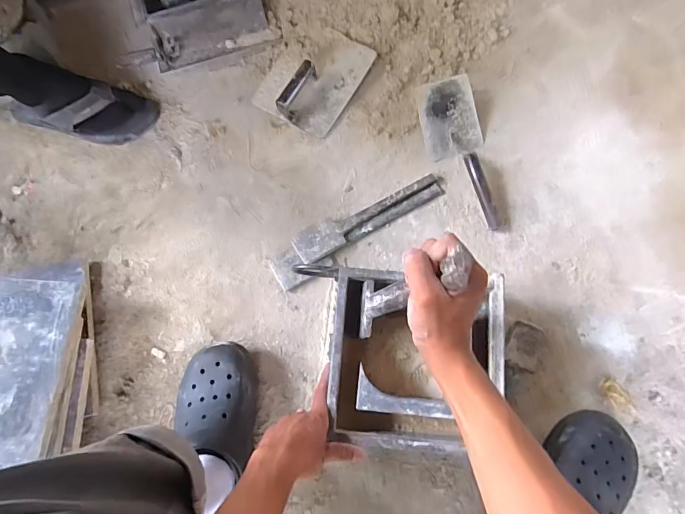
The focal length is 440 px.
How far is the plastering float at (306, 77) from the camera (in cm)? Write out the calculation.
Endpoints: (342, 34), (285, 121)
Real size: about 19.6 cm
Size in the image = sqrt((342 - 285)^2 + (121 - 34)^2) = 104 px
Depth = focal length * real size / size in the image = 440 * 19.6 / 104 = 82.9 cm
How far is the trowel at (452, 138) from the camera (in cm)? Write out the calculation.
Endpoints: (455, 76), (492, 230)
Real size: about 28.1 cm
Size in the image = sqrt((492 - 455)^2 + (230 - 76)^2) = 158 px
Depth = focal length * real size / size in the image = 440 * 28.1 / 158 = 78.3 cm
